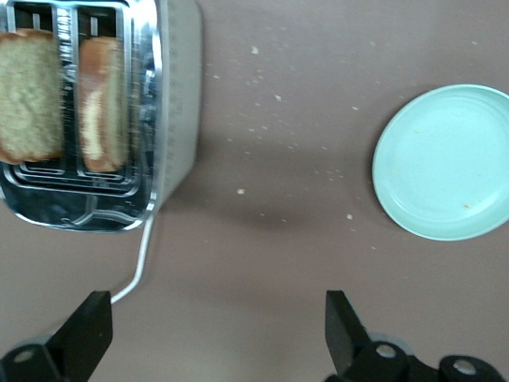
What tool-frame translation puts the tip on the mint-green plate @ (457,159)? 284 mm right, 38 mm up, 301 mm forward
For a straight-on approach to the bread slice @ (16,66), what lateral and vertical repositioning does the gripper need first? 161 mm left, 124 mm up
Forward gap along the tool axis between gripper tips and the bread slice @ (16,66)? About 119 mm
